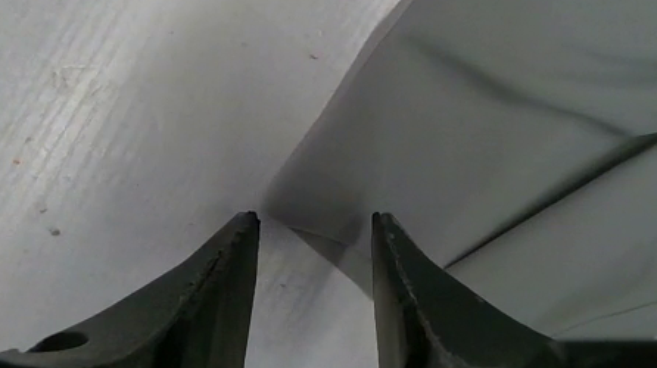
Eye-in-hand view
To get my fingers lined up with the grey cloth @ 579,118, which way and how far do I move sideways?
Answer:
77mm right
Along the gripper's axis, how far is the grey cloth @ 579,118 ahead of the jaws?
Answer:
about 33mm
